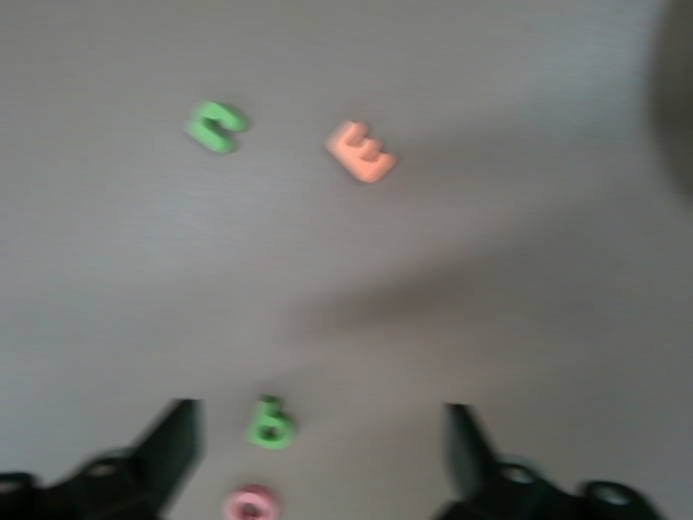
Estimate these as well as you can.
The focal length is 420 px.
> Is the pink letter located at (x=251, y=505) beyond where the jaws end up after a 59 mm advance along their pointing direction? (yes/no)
Yes.
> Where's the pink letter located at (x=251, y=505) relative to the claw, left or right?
left
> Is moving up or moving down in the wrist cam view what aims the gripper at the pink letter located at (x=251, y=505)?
down
